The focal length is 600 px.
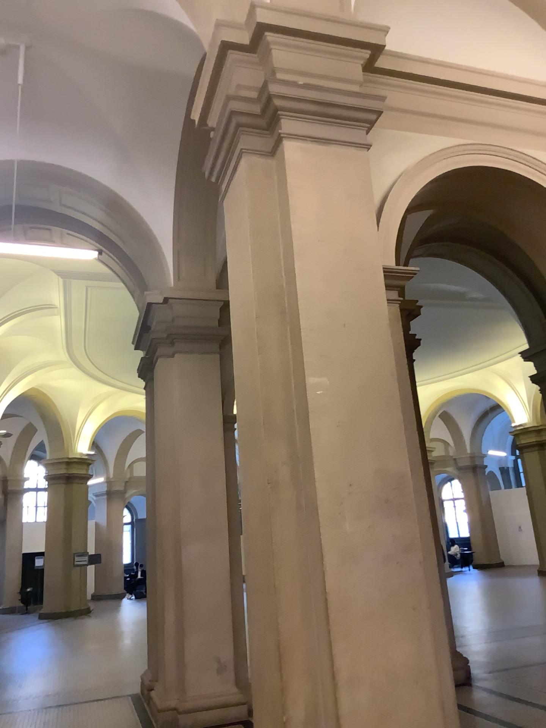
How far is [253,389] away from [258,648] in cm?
132

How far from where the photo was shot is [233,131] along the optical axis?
12.2ft

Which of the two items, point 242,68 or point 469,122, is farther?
point 469,122

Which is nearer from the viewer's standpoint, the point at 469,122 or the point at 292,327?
the point at 292,327

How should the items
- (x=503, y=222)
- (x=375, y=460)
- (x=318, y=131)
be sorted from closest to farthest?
(x=375, y=460) < (x=318, y=131) < (x=503, y=222)

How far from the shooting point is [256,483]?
3.21 metres

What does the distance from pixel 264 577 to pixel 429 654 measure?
85cm

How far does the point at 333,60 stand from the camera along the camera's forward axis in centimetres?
374

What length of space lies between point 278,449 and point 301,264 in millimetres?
1005

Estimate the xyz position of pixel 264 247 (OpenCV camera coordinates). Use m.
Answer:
(-0.04, -0.63, 3.49)

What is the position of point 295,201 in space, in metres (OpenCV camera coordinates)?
(0.14, -0.87, 3.40)

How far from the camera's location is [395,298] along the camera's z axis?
11.5ft

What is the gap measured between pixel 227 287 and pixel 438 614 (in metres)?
2.12

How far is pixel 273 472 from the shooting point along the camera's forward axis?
10.1 feet

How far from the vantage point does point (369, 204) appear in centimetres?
357

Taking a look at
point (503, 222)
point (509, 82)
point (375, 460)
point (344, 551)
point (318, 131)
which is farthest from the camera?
point (503, 222)

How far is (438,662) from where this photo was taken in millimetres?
2828

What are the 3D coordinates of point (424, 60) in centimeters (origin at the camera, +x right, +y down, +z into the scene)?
(102, -199, 404)

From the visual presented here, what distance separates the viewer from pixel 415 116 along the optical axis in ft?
13.5

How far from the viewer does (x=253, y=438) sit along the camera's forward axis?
337cm

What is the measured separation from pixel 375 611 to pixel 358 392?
1046mm

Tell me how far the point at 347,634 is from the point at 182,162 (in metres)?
3.40
